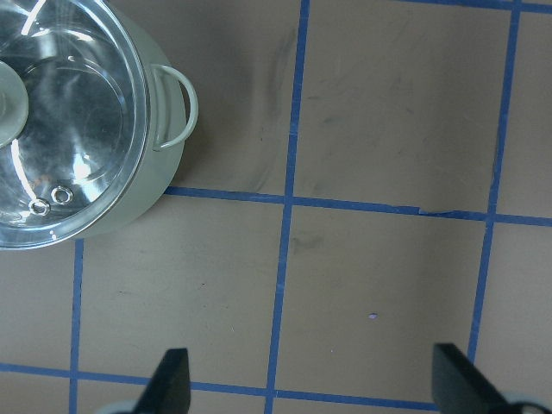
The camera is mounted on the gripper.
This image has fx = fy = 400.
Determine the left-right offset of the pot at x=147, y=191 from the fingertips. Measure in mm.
137 millimetres to the left
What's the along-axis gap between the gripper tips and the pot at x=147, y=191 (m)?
0.229 metres
